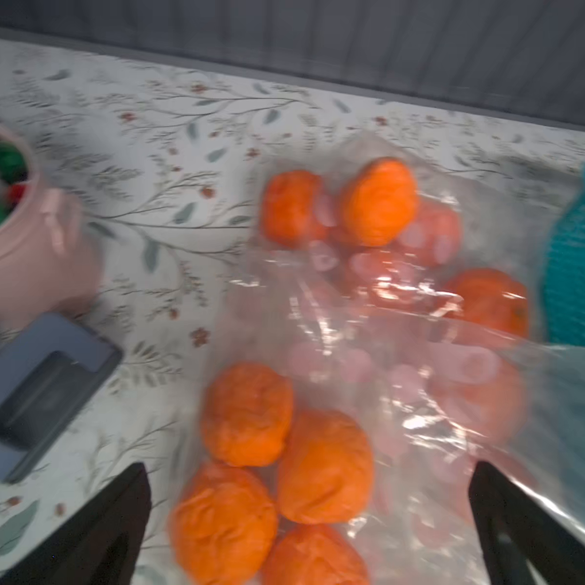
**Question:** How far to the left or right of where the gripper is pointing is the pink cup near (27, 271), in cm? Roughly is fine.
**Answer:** 18cm left

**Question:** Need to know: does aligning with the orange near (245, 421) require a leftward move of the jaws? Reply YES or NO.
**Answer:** YES

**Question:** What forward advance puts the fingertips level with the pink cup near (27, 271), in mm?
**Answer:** 134mm

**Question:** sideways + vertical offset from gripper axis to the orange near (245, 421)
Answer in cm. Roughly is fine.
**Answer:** 4cm left, then 8cm down

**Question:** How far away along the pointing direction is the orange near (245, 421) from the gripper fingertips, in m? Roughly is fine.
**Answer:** 0.09m

